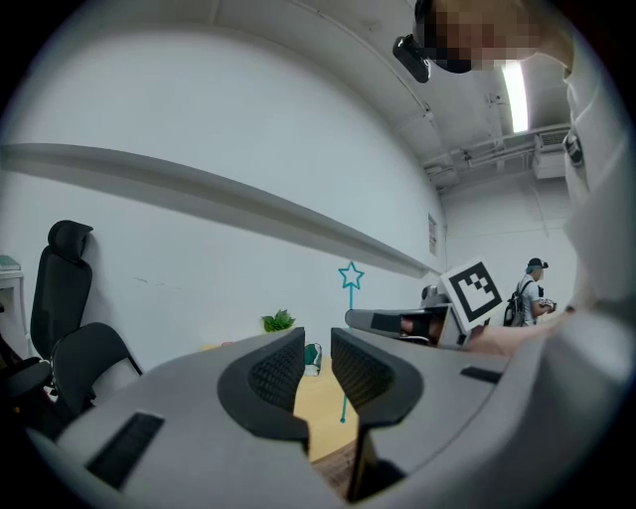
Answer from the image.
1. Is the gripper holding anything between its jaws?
No, there is nothing gripped between its jaws.
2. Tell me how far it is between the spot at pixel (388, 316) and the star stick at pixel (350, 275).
Approx. 0.972 metres
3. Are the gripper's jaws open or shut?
The jaws are open, with a gap between them.
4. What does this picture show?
A wide-angle view from a gripper in a white-walled room shows a table with a green plant and a teal star-topped stick, black chairs on the left, and people on the right near a black-and-white square marker.
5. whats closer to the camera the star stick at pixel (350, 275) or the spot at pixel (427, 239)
The star stick at pixel (350, 275)
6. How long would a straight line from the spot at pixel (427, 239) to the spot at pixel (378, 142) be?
Approx. 1.381 metres
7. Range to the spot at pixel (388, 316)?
Approx. 0.158 metres
